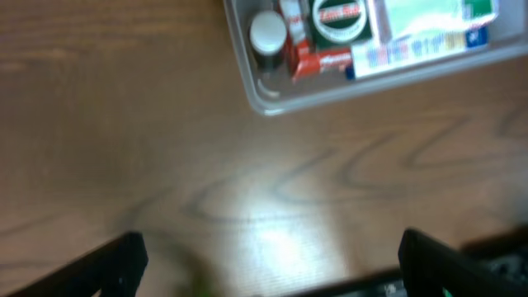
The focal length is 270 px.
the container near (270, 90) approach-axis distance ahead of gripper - 26 centimeters
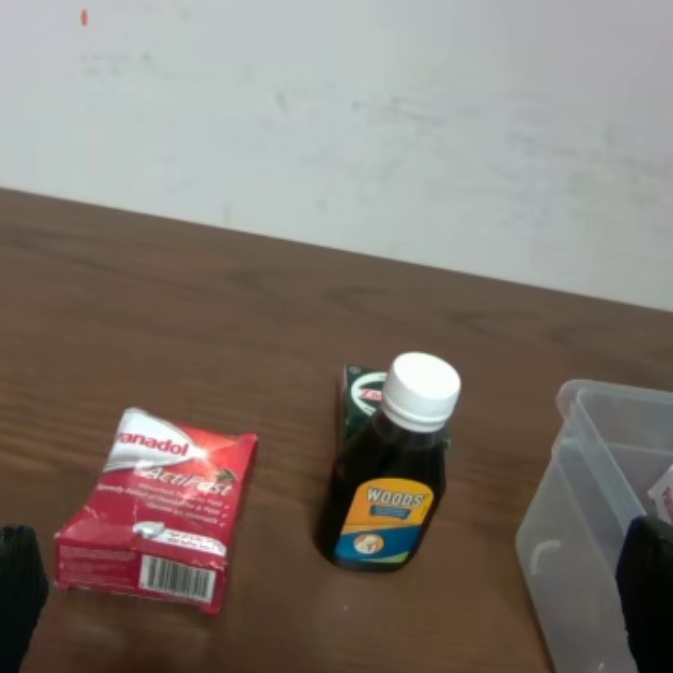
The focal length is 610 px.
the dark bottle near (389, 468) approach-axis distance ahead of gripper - 14 centimeters
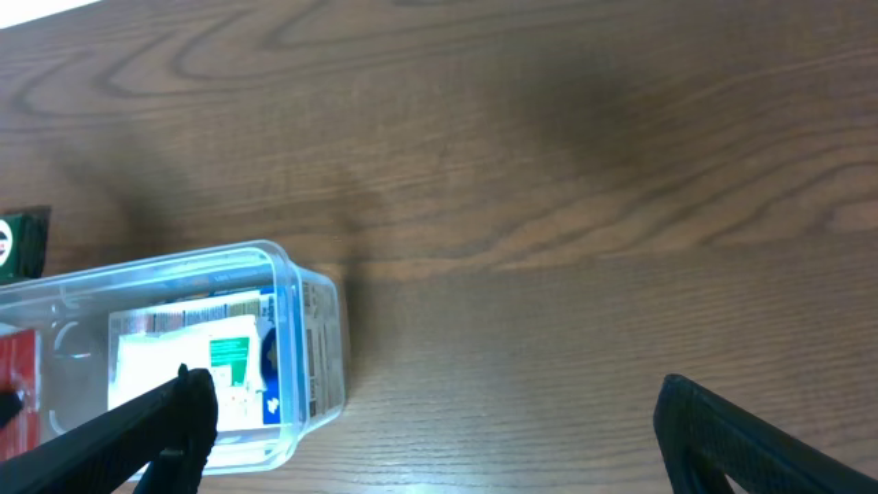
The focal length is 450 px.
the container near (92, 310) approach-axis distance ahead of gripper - 23 centimeters
